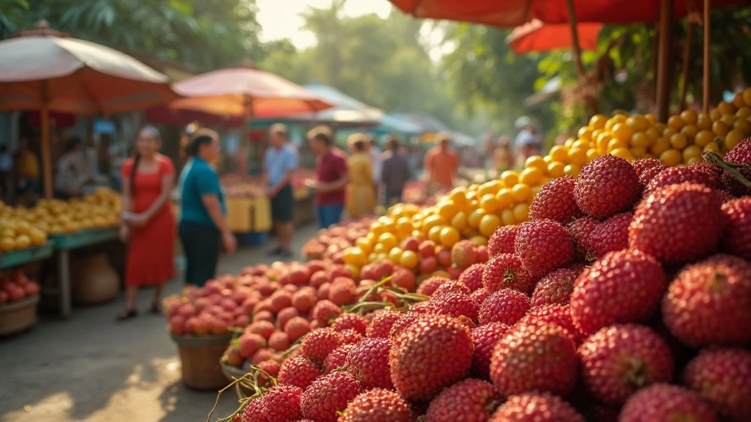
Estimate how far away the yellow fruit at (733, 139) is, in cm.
249.8
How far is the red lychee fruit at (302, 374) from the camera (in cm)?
194.5
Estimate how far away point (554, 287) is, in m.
1.527
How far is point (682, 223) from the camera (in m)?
1.235
